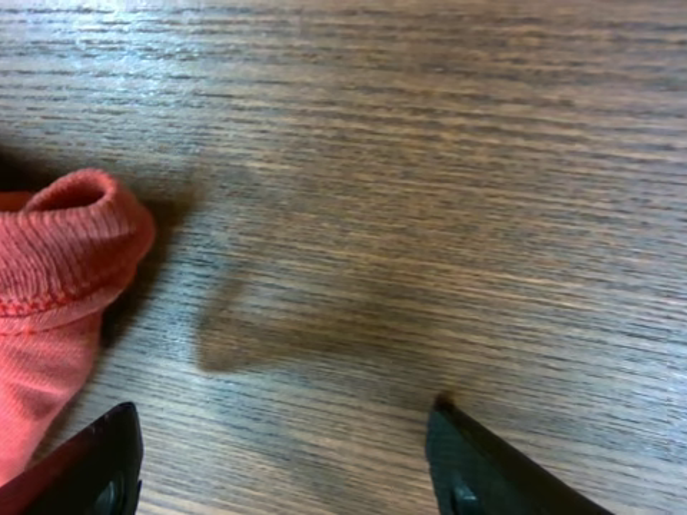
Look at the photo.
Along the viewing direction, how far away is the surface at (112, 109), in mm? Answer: About 83 mm.
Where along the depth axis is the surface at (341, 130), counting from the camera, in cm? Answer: About 7.8 cm.
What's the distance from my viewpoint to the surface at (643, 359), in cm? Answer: About 8.5 cm.
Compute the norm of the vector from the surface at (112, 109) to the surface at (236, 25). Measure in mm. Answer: About 29 mm.
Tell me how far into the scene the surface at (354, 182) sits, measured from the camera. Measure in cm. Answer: About 8.1 cm.
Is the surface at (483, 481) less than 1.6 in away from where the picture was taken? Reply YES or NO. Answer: NO.
